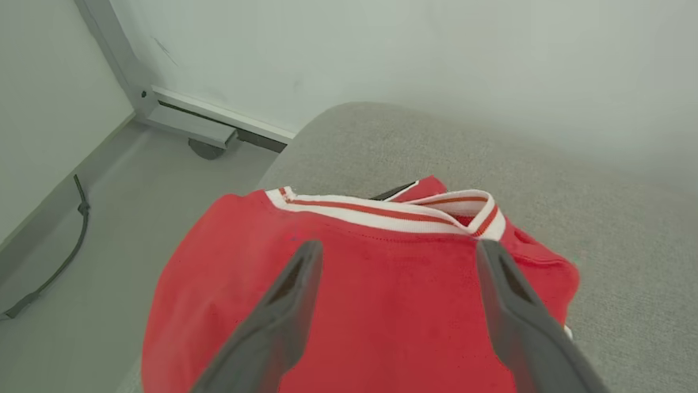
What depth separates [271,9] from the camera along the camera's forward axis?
57.1 centimetres

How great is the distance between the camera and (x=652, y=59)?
38.5 centimetres

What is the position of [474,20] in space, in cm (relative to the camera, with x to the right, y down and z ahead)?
(14.7, -20.7, 44.8)

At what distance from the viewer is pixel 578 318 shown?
0.241 m

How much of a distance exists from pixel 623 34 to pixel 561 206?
0.761 ft

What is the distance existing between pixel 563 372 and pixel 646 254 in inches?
10.72

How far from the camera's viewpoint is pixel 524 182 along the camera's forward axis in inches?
12.39

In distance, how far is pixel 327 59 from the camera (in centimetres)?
59.7

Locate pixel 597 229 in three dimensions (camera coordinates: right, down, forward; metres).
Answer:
(0.193, 0.025, 0.282)

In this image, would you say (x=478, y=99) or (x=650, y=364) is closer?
(x=650, y=364)

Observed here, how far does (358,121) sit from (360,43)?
229mm

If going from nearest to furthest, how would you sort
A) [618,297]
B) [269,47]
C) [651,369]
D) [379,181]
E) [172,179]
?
1. [651,369]
2. [618,297]
3. [379,181]
4. [269,47]
5. [172,179]

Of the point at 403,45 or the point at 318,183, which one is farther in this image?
the point at 403,45

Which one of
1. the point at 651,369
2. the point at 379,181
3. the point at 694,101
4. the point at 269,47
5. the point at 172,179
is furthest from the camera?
the point at 172,179

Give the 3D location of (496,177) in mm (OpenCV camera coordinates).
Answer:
(124, -16, 318)

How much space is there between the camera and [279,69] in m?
0.642

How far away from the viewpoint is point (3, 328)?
0.626 meters

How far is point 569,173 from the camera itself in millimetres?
321

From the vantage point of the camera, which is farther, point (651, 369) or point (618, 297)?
point (618, 297)

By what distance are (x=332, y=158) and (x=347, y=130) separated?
0.129 feet

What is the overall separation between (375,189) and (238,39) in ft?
1.468

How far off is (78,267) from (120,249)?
77 millimetres

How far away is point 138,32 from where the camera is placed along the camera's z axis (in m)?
0.692
